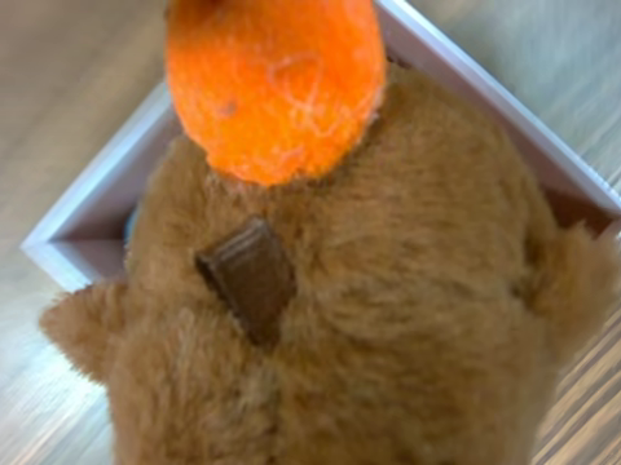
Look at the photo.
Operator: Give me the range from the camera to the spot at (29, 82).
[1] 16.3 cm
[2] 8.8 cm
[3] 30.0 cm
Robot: 3
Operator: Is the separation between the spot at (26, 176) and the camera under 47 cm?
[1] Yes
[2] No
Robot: 1
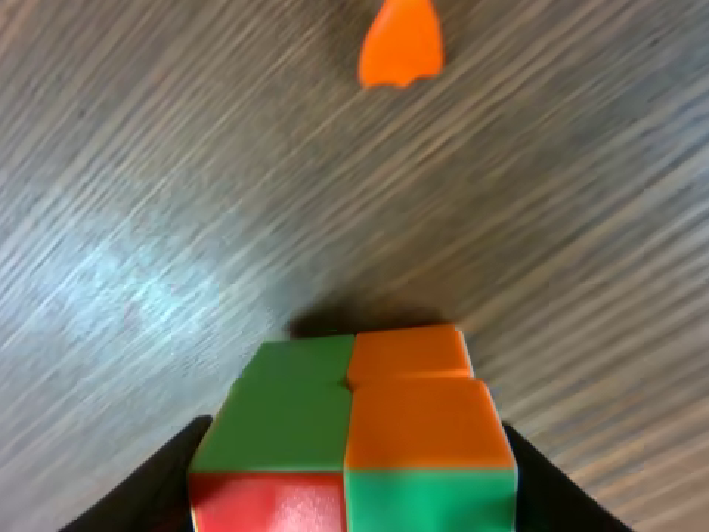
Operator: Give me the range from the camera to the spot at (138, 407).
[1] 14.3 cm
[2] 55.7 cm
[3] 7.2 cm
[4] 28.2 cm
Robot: 1
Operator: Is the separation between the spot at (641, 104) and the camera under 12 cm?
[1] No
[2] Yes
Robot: 2
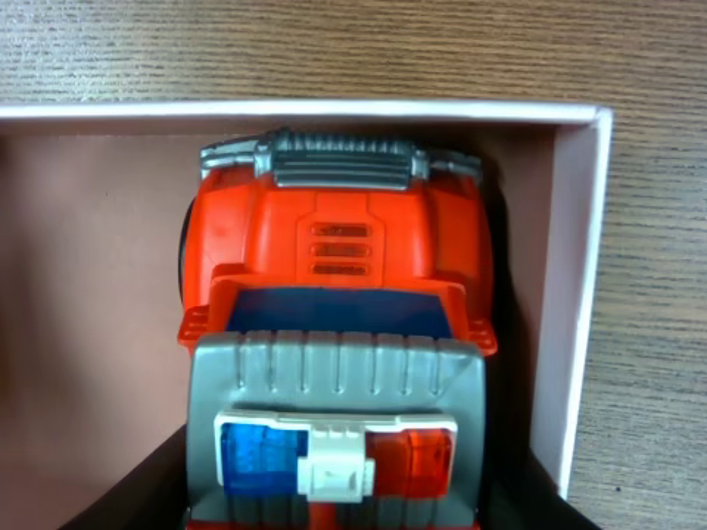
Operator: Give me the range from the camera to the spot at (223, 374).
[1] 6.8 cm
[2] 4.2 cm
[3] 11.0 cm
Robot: 1
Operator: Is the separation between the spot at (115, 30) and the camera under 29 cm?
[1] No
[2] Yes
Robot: 2
